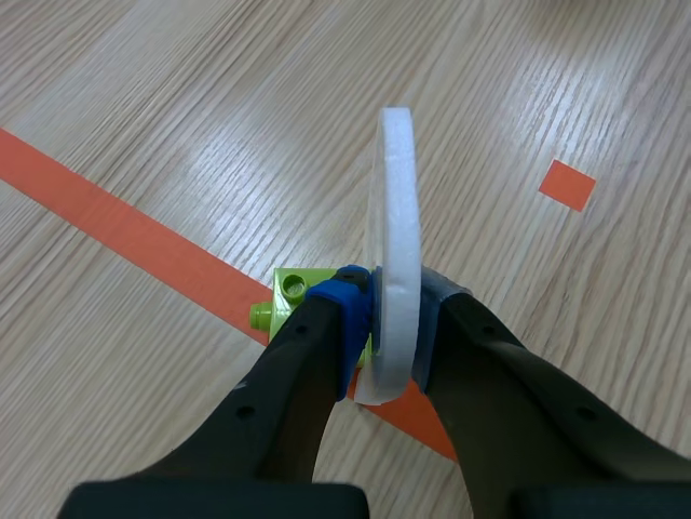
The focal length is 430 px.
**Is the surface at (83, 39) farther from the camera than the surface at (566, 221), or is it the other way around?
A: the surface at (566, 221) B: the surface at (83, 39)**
B

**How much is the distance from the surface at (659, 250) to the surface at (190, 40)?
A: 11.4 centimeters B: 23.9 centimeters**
B

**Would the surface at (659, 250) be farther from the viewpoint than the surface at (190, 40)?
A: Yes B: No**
B

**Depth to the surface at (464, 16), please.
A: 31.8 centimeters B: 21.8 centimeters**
B

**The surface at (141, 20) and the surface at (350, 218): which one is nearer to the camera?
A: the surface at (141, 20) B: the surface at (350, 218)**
B

